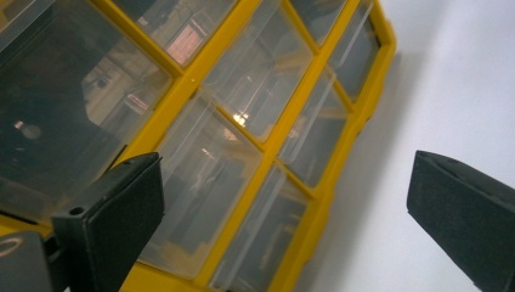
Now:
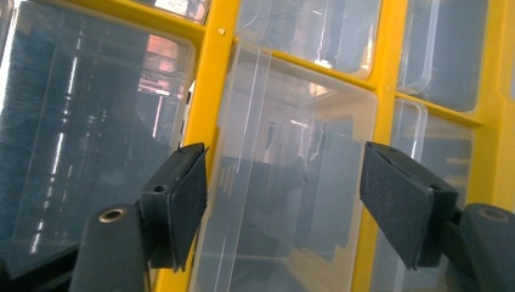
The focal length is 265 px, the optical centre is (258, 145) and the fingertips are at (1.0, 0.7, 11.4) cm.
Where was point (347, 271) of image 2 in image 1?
[202, 260]
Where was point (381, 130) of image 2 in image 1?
[257, 179]
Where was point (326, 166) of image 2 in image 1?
[215, 189]
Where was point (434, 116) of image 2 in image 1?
[291, 182]
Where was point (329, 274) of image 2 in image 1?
[189, 261]
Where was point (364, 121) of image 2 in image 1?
[250, 168]
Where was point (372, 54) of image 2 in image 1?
[271, 130]
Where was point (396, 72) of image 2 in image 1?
[279, 147]
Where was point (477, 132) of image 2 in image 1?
[311, 202]
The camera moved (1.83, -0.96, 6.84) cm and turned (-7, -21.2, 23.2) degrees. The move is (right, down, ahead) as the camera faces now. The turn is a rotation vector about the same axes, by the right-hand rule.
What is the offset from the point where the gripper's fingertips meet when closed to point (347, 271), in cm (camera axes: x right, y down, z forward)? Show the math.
Same point in image 1: (202, 260)
Lens distortion: small
With the camera's turn undone = (202, 260) rotated by (7, 21.2, -23.2) degrees = (341, 218)
Shift in y = 218 - 271 = -53 px
Pixels from centre = 218 - 145 = 73 px
Depth = (focal length * move down - pixels from centre * move ahead) / shift = (265 * (-0.96) - 73 * 6.84) / (-53) = (-254.4 - 499.32) / (-53) = -753.72 / (-53) = 14.2 cm
Right of the camera = (x - centre x) * depth / focal length = (347 - 258) * 14.2 / 265 = 4.8 cm
Down from the camera = (y - centre y) * depth / focal length = (271 - 145) * 14.2 / 265 = 6.8 cm
From the fingertips = (right, down, depth) - fingertips = (4.8, 6.8, 14.2) - (1.0, 0.7, 11.4) = (3.8, 6.1, 2.8) cm
Is that point where the fingertips would close? no
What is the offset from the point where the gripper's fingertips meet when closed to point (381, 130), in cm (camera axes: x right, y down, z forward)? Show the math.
Same point in image 1: (257, 179)
Lens distortion: small, but the point shifts too little to triangulate reliably
Depth by eye ≈ 14.1 cm
Right of the camera = (x - centre x) * depth / focal length = (381 - 258) * 14.1 / 265 = 6.5 cm
Down from the camera = (y - centre y) * depth / focal length = (130 - 145) * 14.1 / 265 = -0.8 cm
From the fingertips = (right, down, depth) - fingertips = (6.5, -0.8, 14.1) - (1.0, 0.7, 11.4) = (5.5, -1.5, 2.7) cm
Is that point where the fingertips would close? no
